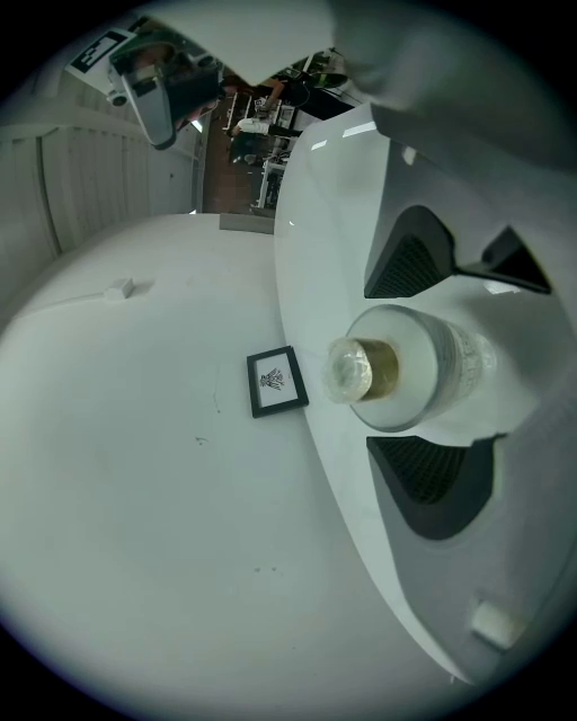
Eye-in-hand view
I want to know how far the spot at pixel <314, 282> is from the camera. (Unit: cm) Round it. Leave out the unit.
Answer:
29
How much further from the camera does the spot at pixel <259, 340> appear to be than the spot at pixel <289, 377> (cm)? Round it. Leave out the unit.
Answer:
10
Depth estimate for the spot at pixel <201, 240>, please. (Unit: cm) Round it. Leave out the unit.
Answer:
89
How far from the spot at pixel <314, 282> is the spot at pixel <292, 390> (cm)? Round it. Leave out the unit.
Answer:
22
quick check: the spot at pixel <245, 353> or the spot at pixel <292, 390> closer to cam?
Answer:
spot at pixel <292, 390>
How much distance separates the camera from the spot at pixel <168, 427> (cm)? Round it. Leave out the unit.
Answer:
28
